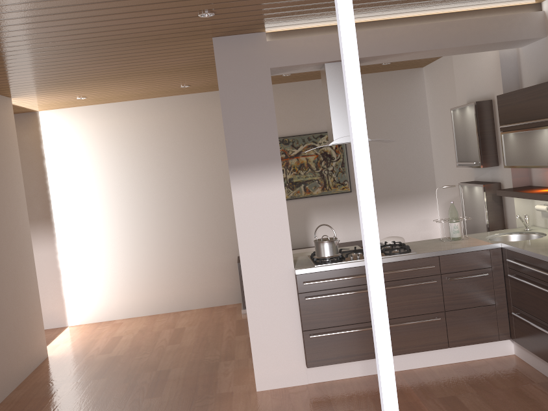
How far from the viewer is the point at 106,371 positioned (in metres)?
5.35

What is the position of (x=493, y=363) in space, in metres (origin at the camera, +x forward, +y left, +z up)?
(4.43, -1.68, -1.21)

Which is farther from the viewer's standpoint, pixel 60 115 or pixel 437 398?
pixel 60 115

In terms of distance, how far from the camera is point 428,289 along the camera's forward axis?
439cm

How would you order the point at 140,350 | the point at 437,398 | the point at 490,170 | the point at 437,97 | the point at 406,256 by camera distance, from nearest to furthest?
the point at 437,398 → the point at 406,256 → the point at 490,170 → the point at 140,350 → the point at 437,97

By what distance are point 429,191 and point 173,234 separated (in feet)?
10.9

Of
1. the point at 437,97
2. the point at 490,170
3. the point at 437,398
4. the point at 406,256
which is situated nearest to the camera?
the point at 437,398

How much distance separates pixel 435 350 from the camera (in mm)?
4508

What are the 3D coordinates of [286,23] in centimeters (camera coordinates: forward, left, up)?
(407, -9, 130)

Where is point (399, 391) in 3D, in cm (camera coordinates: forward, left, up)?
(414, -90, -132)

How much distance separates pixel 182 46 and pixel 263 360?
2.50m

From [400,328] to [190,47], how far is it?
2.72 meters

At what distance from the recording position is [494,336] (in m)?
4.45

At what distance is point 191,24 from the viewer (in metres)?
3.80

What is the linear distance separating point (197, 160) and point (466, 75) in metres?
3.35

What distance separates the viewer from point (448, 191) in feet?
22.9

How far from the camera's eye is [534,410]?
11.8ft

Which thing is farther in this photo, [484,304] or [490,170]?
[490,170]

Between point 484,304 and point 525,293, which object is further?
point 484,304

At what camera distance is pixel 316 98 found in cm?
725

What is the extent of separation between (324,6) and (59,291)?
205 inches

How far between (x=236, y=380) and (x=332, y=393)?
0.88 meters

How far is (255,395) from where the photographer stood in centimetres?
437
